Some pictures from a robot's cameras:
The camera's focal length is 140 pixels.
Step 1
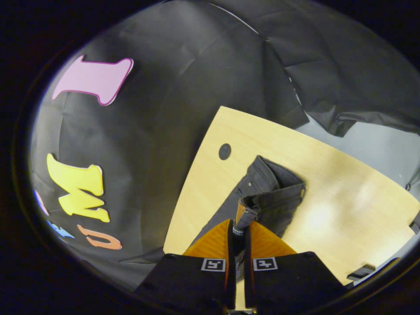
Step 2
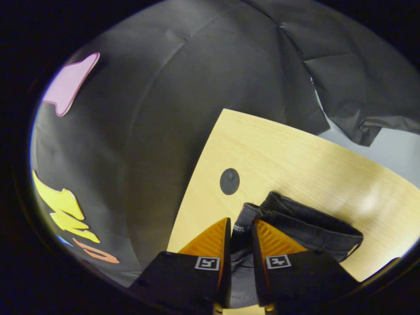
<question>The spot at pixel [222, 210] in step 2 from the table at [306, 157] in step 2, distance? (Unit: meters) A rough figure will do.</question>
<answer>~0.20 m</answer>
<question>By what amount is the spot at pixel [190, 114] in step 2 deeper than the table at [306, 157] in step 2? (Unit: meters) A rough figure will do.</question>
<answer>~0.17 m</answer>
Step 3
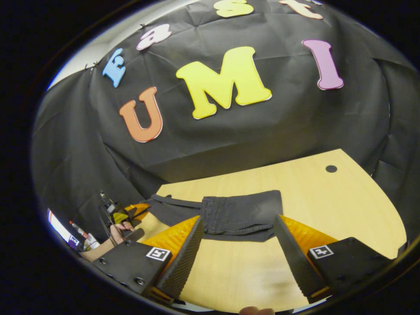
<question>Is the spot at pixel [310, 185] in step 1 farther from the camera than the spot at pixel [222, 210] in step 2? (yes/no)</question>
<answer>no</answer>
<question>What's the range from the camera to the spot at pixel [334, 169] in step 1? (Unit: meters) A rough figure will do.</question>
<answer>~0.18 m</answer>
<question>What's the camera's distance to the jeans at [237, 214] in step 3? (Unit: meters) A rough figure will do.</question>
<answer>~0.43 m</answer>
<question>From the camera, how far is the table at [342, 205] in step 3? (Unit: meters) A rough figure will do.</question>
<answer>~0.27 m</answer>
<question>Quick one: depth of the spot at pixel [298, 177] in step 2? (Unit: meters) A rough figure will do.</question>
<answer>~0.16 m</answer>
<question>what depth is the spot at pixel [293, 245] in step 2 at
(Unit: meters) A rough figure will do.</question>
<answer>~0.07 m</answer>
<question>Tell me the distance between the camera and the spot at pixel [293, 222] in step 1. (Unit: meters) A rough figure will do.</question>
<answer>~0.22 m</answer>
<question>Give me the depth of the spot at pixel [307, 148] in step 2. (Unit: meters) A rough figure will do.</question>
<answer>~0.15 m</answer>
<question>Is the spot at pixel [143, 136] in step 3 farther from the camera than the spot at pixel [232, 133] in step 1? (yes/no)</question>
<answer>yes</answer>
